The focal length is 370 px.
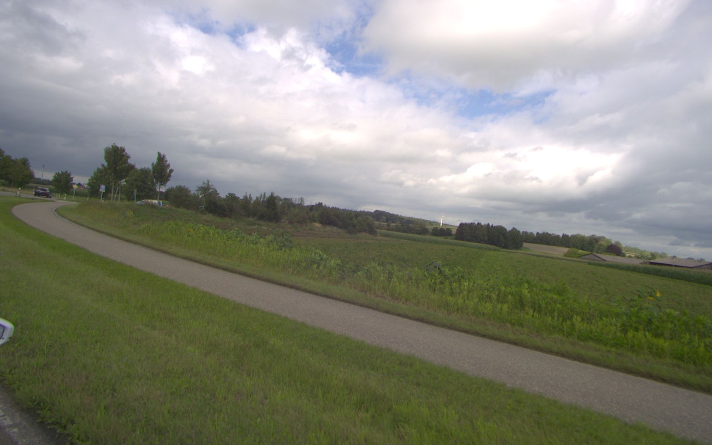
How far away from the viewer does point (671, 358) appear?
21.2 feet

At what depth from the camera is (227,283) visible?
8.82 metres

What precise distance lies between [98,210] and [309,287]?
2377cm

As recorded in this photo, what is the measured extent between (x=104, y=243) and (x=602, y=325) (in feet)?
50.0

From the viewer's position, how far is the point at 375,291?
9.76m

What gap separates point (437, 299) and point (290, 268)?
494 cm

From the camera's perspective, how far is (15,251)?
29.4 ft

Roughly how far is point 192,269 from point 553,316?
9110 millimetres

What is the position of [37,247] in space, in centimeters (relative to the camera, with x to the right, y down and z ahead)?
(-868, 38, 992)

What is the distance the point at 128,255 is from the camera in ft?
36.6

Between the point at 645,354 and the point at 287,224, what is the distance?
241 feet

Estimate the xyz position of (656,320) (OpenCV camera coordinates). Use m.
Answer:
(6.27, 1.78, 7.68)

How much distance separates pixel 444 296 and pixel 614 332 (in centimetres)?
346

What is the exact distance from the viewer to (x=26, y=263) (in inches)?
305

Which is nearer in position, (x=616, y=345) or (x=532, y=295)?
(x=616, y=345)

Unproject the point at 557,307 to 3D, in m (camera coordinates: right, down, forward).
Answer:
(4.63, 1.68, 8.49)

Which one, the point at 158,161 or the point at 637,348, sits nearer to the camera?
the point at 637,348

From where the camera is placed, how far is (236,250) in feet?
45.5

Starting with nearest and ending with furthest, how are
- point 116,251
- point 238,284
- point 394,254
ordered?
point 238,284 < point 116,251 < point 394,254

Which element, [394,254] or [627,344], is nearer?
[627,344]

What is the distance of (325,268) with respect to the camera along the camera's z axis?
39.0ft

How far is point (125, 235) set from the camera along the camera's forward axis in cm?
1662

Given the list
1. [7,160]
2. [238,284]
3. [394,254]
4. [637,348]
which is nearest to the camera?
[637,348]
